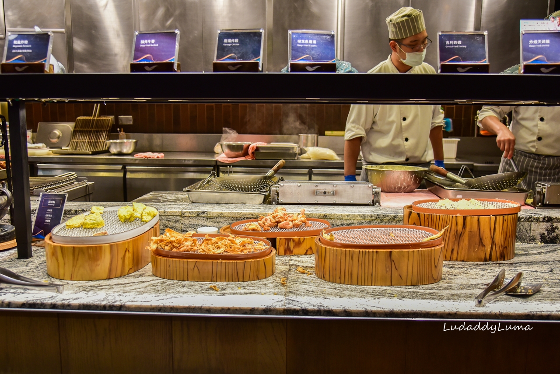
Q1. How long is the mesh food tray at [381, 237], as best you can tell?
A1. Roughly 0.38 m.

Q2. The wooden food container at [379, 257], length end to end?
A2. Roughly 0.37 m.

